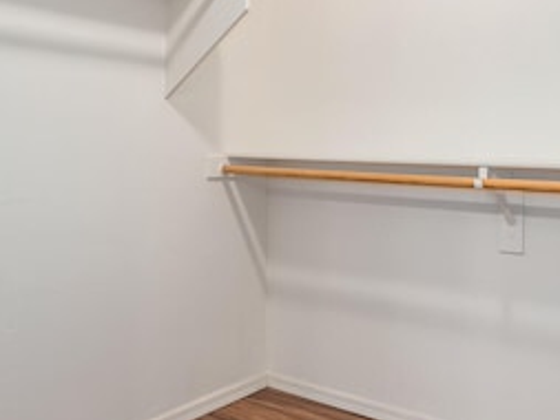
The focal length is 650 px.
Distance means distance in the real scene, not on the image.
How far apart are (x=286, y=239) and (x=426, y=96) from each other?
0.83 m

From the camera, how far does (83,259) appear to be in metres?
2.03

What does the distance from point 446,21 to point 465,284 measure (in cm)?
89

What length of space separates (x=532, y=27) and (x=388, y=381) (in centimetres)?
133

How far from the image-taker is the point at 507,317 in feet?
6.99

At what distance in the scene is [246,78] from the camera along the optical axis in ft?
8.40

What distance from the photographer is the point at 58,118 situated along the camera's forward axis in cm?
192

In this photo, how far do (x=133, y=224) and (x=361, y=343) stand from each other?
37.9 inches

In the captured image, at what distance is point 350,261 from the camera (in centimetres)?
250

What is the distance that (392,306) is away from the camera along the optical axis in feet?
7.87

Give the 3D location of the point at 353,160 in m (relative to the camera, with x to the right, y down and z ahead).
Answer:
(0.25, -0.18, 2.20)

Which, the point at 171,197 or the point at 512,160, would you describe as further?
the point at 171,197

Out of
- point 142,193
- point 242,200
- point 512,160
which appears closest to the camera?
point 512,160

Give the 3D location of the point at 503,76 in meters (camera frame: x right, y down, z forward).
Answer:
(0.72, -0.44, 2.06)

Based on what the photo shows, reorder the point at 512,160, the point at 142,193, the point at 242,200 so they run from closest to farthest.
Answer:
the point at 512,160 < the point at 142,193 < the point at 242,200

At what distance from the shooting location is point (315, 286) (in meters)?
2.60

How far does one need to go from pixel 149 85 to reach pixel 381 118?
833 millimetres

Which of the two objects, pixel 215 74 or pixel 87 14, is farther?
pixel 215 74

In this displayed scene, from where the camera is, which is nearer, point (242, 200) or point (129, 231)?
point (129, 231)

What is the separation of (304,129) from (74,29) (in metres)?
0.97

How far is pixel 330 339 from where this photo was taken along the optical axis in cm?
258

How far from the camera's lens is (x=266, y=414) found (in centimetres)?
250

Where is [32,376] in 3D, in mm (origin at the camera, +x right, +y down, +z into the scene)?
(-715, 473, 1934)
